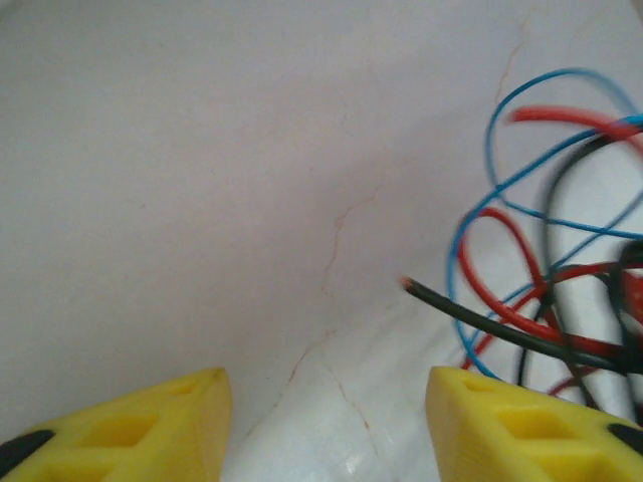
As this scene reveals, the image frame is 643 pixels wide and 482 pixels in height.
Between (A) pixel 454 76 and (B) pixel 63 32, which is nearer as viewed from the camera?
(B) pixel 63 32

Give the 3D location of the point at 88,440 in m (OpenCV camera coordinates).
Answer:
(-0.038, 0.032, 0.063)

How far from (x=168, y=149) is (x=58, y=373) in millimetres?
74

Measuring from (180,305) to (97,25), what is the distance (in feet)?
0.321

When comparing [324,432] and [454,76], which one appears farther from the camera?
[454,76]

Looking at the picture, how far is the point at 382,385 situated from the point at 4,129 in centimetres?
14.7

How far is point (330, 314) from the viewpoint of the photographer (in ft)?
0.477

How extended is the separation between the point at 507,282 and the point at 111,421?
0.180 meters

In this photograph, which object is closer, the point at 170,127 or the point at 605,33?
the point at 170,127

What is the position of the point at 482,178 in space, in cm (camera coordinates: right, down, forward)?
(8.4, -3.2, 20.5)

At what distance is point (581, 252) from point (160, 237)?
23.1 cm

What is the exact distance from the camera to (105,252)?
11.6 centimetres

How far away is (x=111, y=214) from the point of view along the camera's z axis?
11.9cm

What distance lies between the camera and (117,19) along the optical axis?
0.442ft

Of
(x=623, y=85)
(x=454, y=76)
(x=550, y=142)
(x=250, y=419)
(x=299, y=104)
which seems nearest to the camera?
(x=250, y=419)

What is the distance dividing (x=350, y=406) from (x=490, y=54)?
21.8 cm

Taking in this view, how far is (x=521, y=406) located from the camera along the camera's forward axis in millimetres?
70

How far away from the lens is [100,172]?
0.396 ft

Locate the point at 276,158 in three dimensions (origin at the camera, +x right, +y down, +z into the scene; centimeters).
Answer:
(-1.7, -3.1, 15.1)

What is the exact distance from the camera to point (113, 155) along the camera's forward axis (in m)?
0.124

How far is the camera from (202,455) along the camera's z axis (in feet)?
0.248

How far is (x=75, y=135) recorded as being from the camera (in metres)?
0.120

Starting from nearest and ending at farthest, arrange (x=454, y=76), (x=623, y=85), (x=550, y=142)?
(x=454, y=76) → (x=550, y=142) → (x=623, y=85)
